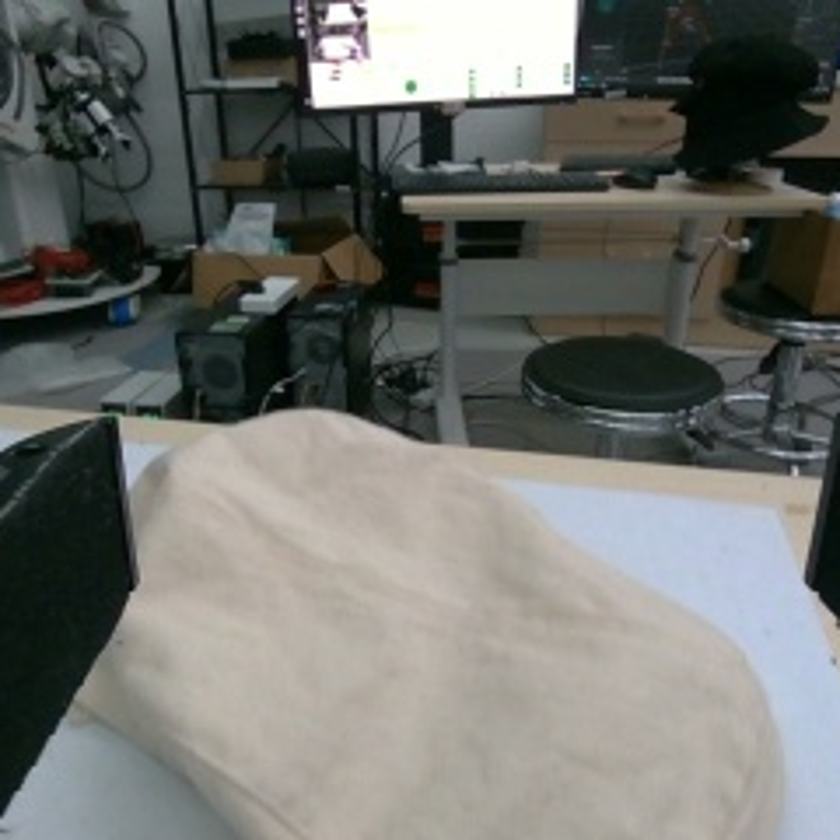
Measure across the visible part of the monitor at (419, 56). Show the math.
Physical size ≈ 58.9 cm
Endpoints: (302, 56), (572, 56)
Size in the image = 572 - 302 = 270 px
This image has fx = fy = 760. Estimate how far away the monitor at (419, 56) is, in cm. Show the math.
Depth = focal length · physical size / size in the image = 760 · 58.9 / 270 = 165.8 cm
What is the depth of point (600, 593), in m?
0.285
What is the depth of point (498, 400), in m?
2.212
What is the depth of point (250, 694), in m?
0.236
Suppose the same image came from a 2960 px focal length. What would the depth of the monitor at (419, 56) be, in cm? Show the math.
Depth = focal length · physical size / size in the image = 2960 · 58.9 / 270 = 645.7 cm
